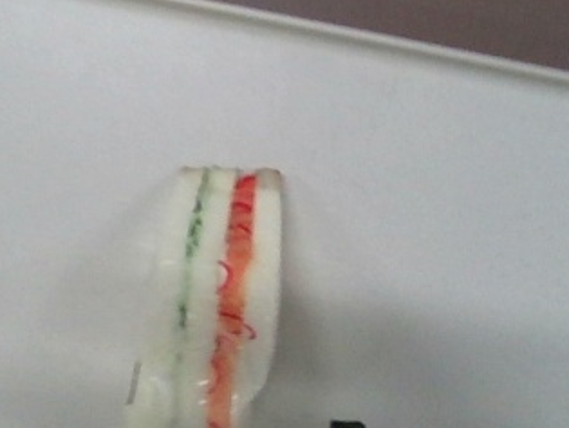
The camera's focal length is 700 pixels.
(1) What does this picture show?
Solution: It shows a sandwich in clear wrapping, with green and red-orange fillings, lying on a white surface.
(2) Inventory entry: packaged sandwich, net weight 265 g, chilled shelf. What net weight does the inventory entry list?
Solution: 265 g
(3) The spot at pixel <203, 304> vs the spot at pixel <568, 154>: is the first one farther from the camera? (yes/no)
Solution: no
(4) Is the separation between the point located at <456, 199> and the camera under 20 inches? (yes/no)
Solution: yes
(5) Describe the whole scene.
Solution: A wrapped sandwich with white bread and layers of green and red-orange filling lies on a plain white surface, running off the bottom of the frame. A raised edge of the surface crosses the top, with a brownish area beyond it. A small black shape also shows at the bottom edge.
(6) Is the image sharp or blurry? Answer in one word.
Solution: Blurry
